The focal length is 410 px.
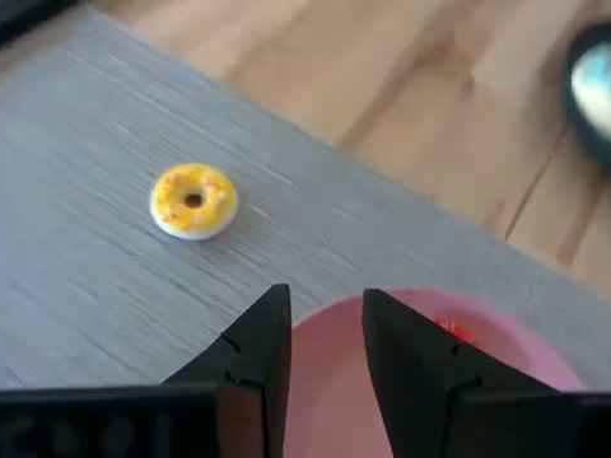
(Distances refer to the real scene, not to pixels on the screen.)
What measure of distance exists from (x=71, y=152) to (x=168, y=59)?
0.11 m

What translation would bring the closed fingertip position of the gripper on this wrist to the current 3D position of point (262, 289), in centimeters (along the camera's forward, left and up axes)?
(14.1, 3.3, -1.7)

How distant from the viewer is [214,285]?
24.8 cm

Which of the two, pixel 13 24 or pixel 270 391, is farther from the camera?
pixel 13 24

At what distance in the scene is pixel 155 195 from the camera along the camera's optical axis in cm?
25.3

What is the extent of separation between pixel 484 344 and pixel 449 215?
0.10 metres

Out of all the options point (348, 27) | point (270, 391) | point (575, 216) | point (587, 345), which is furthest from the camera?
point (348, 27)

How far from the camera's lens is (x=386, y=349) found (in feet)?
0.29

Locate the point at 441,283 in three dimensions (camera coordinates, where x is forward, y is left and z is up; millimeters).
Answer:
(267, -87, -35)

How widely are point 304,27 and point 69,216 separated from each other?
251 mm

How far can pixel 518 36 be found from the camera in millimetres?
395

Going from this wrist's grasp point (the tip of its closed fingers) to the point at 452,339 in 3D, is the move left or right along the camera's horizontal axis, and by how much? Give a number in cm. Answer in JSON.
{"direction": "right", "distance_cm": 2.0}

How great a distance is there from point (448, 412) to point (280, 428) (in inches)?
1.37

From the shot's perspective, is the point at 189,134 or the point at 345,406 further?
the point at 189,134

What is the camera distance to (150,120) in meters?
0.30

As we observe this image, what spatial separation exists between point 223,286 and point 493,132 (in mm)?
245

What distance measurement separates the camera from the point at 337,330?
0.23 meters

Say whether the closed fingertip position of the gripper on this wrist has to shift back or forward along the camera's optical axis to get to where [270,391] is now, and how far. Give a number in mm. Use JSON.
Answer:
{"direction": "back", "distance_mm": 46}

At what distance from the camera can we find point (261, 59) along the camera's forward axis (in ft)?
1.12

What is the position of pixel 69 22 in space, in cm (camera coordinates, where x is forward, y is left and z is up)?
(33.3, 19.5, 17.1)

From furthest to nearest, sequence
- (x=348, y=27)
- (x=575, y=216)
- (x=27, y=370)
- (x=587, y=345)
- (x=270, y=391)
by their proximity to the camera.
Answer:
(x=348, y=27) > (x=575, y=216) > (x=587, y=345) > (x=27, y=370) > (x=270, y=391)

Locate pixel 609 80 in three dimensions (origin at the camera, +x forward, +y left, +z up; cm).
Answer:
(32.0, -23.3, 11.4)

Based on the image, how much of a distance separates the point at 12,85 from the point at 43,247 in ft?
0.46

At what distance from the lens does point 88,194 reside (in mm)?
265

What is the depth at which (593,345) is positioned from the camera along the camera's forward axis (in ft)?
0.85

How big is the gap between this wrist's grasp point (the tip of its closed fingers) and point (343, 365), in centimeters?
12.9

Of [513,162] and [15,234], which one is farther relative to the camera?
[513,162]
